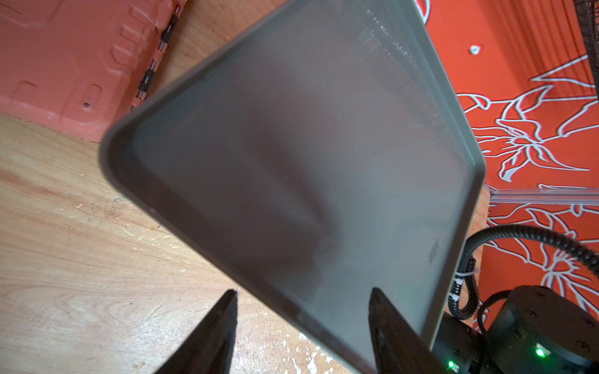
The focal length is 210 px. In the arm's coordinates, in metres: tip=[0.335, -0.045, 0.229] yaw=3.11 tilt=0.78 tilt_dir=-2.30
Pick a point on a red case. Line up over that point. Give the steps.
Red case: at (64, 64)
Where the gripper would land: (298, 297)
Error right in the picture ≈ -0.131 m
Error up in the picture ≈ 0.146 m
Picture right, in the arm's axes = (cos(yaw), sin(yaw)) = (cos(3.11), sin(3.11)) = (-1.000, 0.032)
Picture up, in the arm's axes = (-sin(yaw), cos(yaw)) = (-0.032, -1.000)
Move = error right × picture right + error up × picture up = -0.131 × (-1.000, 0.032) + 0.146 × (-0.032, -1.000) = (0.126, -0.150) m
Goal = tip + move = (0.335, -0.045) + (0.126, -0.150) = (0.461, -0.195) m
Length of the move = √(0.126² + (-0.150)²) = 0.196 m
Lined up to begin with (within 0.02 m)? 0.196 ≥ 0.02, so no
